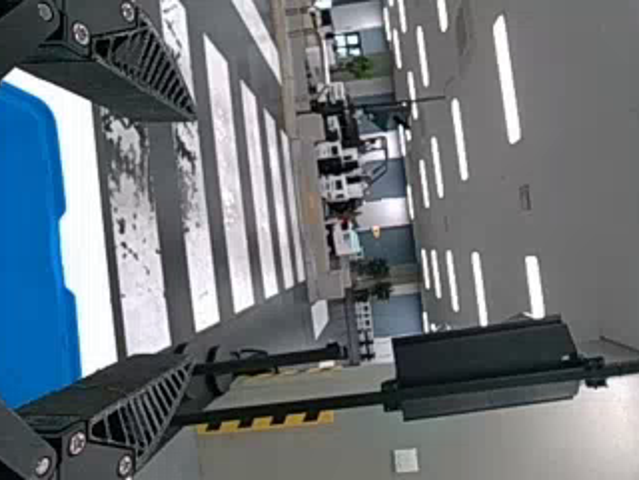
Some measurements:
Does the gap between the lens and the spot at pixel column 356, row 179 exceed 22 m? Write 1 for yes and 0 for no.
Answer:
0
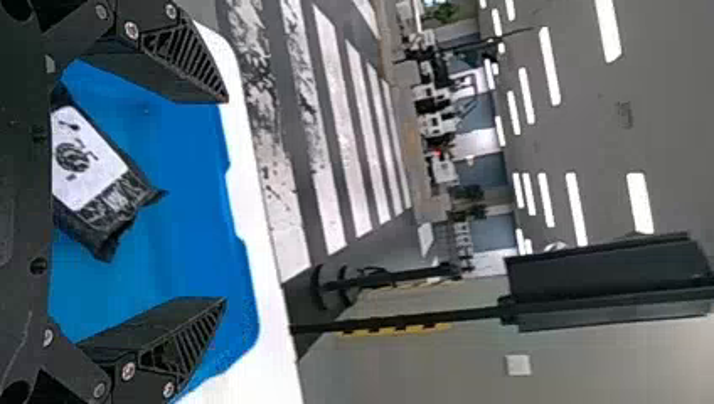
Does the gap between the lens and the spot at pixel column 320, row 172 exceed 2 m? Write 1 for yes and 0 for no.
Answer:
1
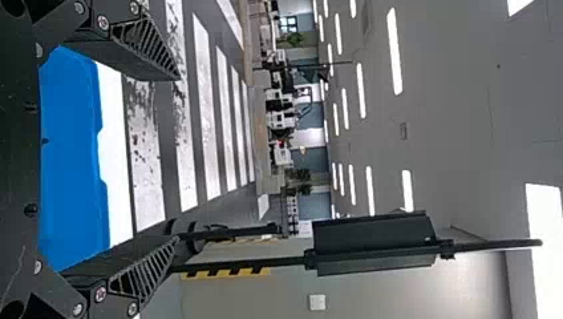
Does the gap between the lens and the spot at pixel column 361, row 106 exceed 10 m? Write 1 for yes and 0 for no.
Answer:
0
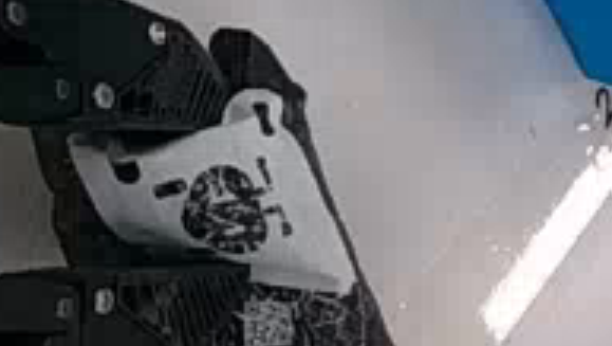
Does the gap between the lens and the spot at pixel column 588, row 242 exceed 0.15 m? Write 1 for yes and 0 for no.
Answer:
1
